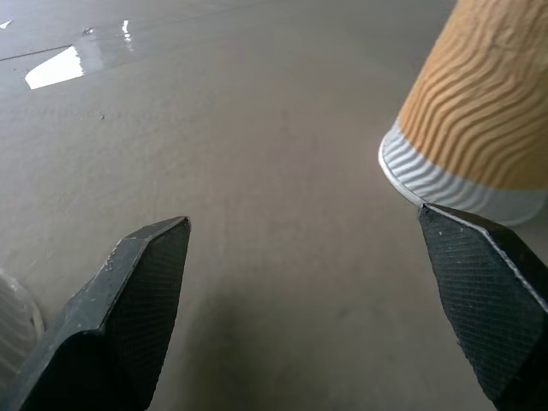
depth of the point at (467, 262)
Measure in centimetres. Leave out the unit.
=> 7.7
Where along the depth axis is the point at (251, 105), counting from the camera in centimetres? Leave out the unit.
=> 17.5
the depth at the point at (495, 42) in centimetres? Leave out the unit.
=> 10.4
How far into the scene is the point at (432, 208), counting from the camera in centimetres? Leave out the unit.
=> 9.6
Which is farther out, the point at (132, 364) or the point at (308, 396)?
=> point at (308, 396)
